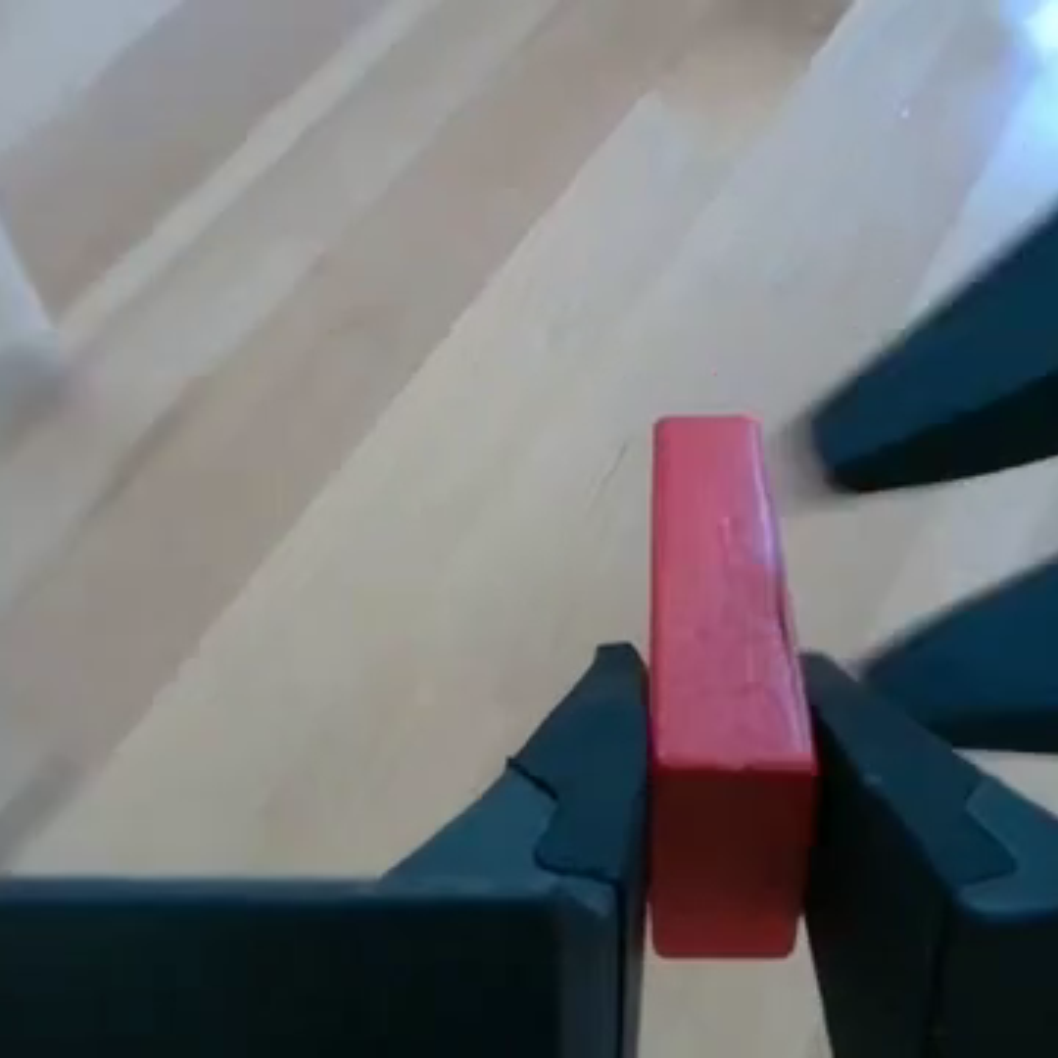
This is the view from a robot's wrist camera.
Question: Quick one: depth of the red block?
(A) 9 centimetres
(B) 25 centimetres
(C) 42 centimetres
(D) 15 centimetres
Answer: (A)

